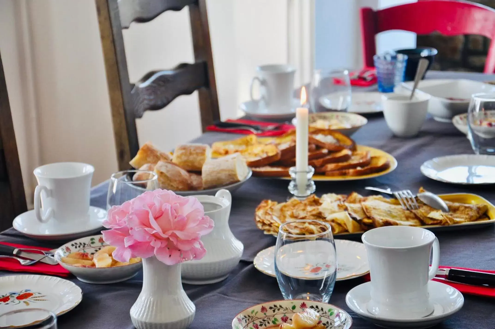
how far is the white candle seen at (301, 145) from the white saucer seen at (345, 261) in real life
[centimeters] Roughly is fine.
Answer: 32 cm
How far is the bowl of bread seen at (191, 169) away from the white coffee cup seen at (401, 270)? [centimeters] Roughly is fine.
Answer: 61 cm
Which is at less depth: the white candle or the white saucer seen at (345, 261)?
Answer: the white saucer
How much distance separates the camera from the bowl of bread seen at (191, 169)? [centimeters] Roughly is fine.
Answer: 165 cm
Need depth of the white coffee cup seen at (401, 270) from the camera. [centimeters] Roughly is fine.
Answer: 112 cm
Range to pixel (378, 179)? [centimeters] Roughly is fine.
Answer: 171 cm
